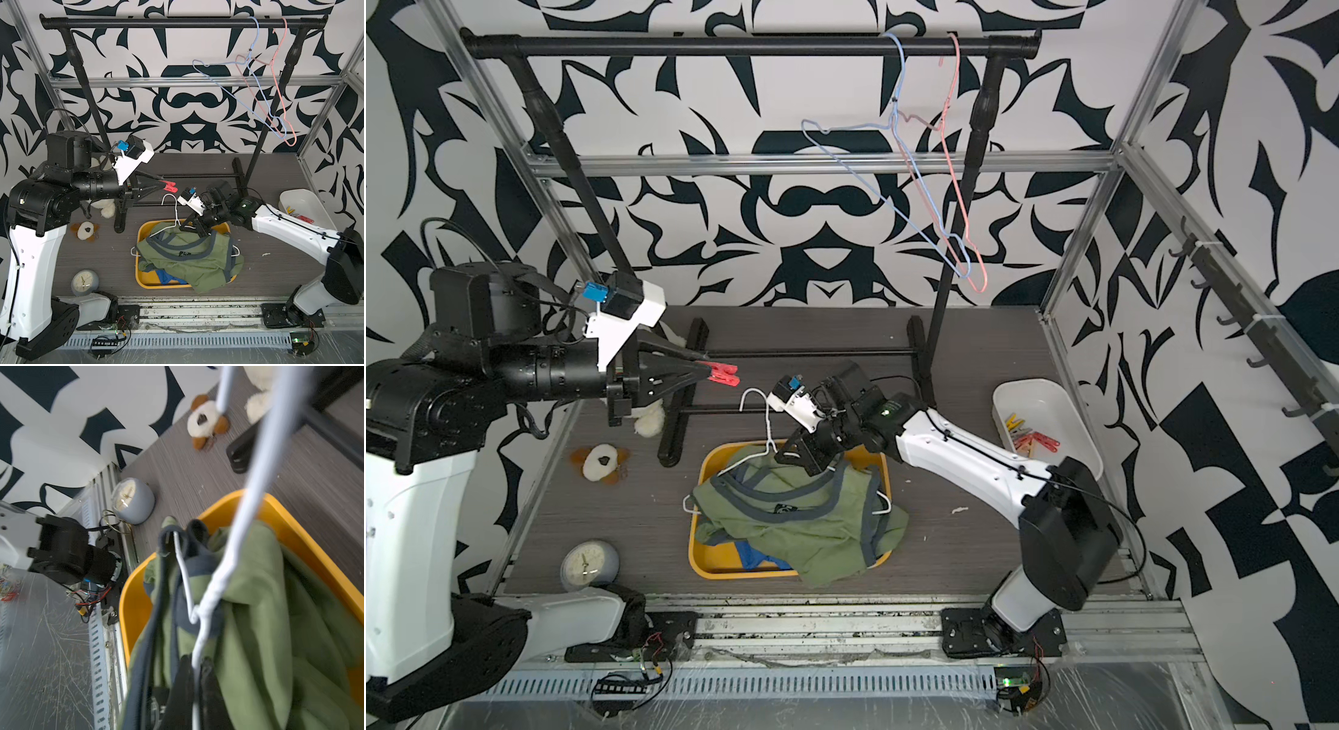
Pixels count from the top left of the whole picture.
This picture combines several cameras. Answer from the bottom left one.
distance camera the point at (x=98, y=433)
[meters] 0.542 meters
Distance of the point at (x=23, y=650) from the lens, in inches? 20.8 inches
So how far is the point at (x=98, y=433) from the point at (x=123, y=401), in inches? 3.8 inches
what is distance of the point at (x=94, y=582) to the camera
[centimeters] 39.7 centimeters
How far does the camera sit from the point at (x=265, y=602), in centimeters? 13.9 centimeters
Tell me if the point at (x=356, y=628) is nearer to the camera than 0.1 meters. no
